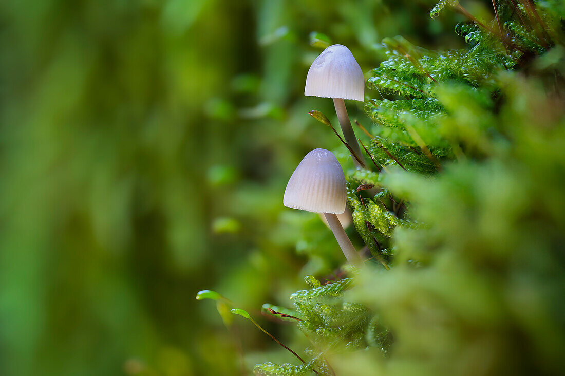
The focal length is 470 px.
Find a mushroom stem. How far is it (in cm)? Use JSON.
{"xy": [348, 130], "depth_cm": 9.7}
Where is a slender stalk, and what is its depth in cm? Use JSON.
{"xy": [280, 342], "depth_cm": 8.2}
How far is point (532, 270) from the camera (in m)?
0.06
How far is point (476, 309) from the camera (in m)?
0.06
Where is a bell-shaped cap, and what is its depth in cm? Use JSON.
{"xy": [317, 184], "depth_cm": 8.2}
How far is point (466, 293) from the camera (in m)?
0.06
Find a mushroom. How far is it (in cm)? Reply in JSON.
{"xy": [338, 86], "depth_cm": 8.8}
